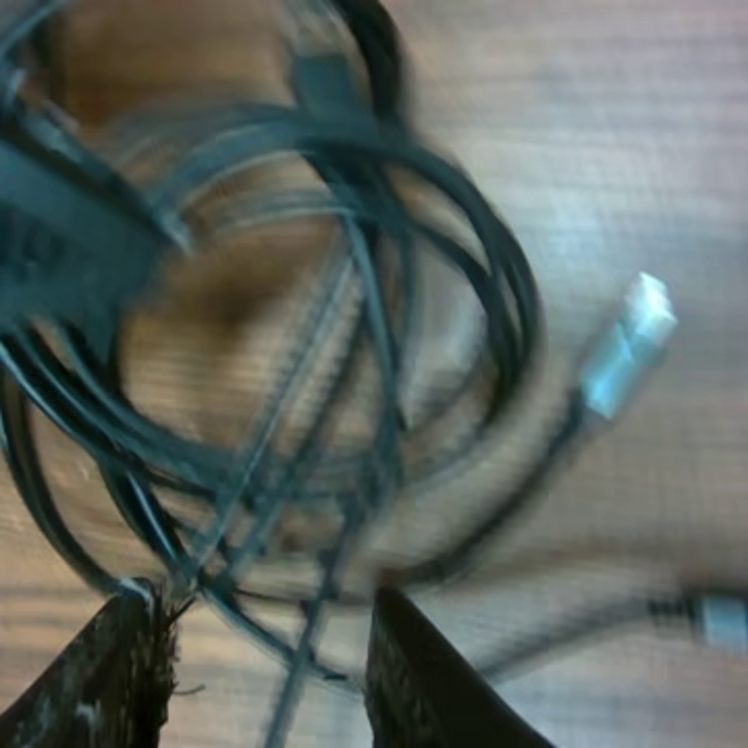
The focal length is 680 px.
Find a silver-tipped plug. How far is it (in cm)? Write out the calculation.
Position in the image: (626, 352)
Opposite edges: (591, 407), (665, 290)
Apparent span = √((665 − 591)² + (407 − 290)²) = 138 px
Actual span ≈ 3.3 cm
Depth = focal length × actual span ÷ apparent span = 680 × 3.3 ÷ 138 = 16.3 cm
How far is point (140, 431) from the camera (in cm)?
17.9
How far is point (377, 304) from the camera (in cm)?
17.1
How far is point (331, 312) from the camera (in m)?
0.191
